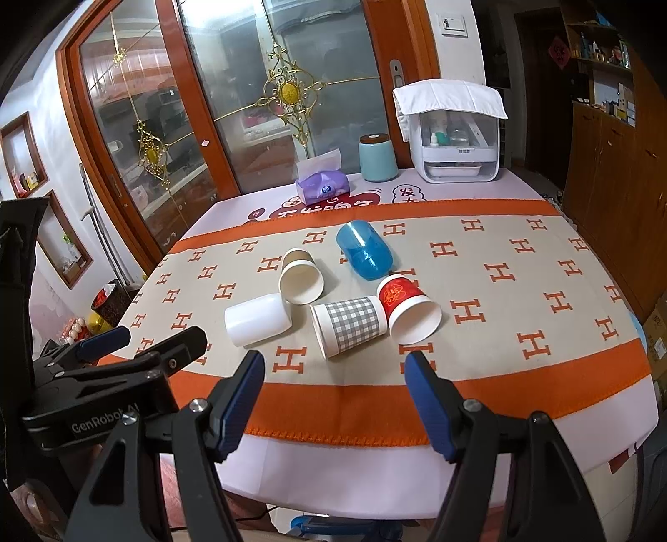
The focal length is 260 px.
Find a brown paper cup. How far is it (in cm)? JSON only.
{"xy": [301, 276], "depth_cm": 40.1}
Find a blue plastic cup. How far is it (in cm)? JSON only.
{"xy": [364, 249], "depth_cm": 40.7}
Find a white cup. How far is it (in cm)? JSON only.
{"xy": [257, 319], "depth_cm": 34.8}
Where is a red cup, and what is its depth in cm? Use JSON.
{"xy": [409, 305], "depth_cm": 28.3}
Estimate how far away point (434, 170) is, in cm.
61.8
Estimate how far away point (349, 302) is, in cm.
31.8
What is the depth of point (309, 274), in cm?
40.2
